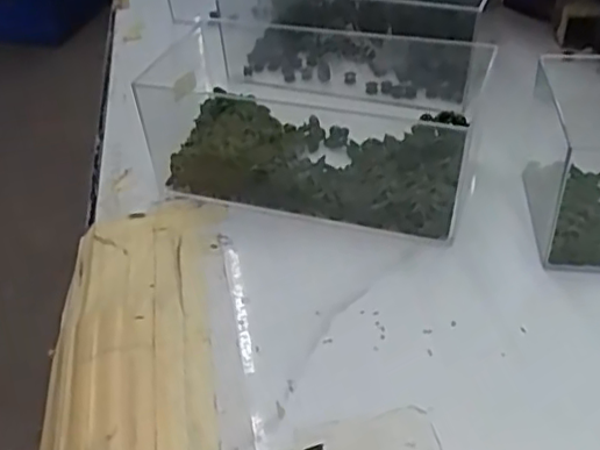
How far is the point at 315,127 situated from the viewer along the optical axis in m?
0.438

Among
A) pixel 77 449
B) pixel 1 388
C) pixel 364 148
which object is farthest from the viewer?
pixel 1 388

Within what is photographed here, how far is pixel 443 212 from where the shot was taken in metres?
0.357

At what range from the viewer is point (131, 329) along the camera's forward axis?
32.0 centimetres

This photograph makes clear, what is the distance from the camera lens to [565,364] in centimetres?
30.3

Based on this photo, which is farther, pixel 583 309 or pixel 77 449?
pixel 583 309

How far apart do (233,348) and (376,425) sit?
0.072 metres

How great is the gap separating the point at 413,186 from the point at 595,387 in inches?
5.07

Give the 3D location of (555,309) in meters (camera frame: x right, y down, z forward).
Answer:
(0.116, 0.039, 0.331)

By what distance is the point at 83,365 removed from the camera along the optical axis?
1.018ft

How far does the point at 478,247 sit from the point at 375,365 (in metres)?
0.093

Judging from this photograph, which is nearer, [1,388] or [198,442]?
[198,442]

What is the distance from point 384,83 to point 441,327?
0.214 metres

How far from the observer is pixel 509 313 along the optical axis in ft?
1.083

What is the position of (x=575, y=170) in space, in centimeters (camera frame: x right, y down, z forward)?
(15.2, -3.0, 40.3)

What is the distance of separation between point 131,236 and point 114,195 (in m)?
0.045

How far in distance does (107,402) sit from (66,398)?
0.073 feet

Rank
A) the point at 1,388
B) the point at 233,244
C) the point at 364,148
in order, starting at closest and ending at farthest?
the point at 233,244, the point at 364,148, the point at 1,388

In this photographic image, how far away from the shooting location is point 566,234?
1.133 ft

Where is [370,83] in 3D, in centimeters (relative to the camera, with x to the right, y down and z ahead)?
(4.8, -9.7, 48.8)

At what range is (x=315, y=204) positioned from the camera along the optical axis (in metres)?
0.382

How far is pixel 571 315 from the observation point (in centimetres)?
32.6

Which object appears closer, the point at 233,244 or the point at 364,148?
the point at 233,244
